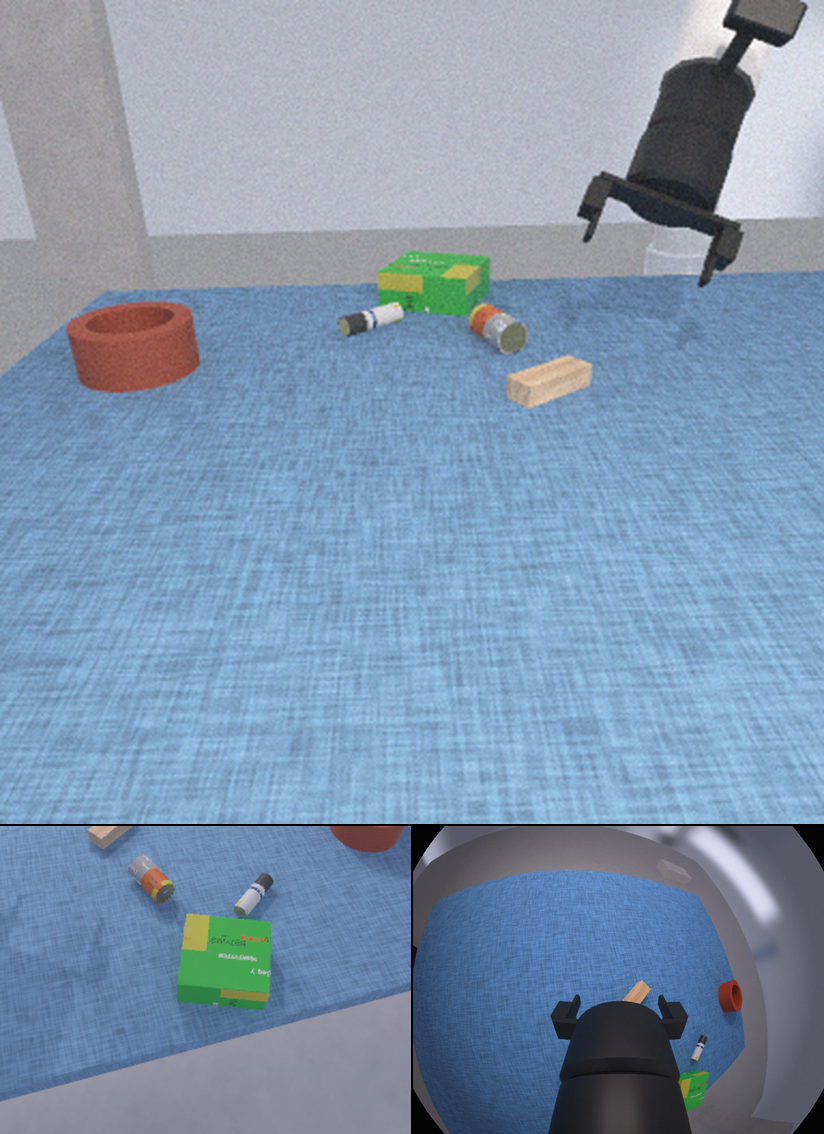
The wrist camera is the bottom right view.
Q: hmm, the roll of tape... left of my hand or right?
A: right
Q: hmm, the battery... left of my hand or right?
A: right
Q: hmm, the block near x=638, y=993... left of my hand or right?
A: right
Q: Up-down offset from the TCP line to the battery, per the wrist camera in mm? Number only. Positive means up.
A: -193
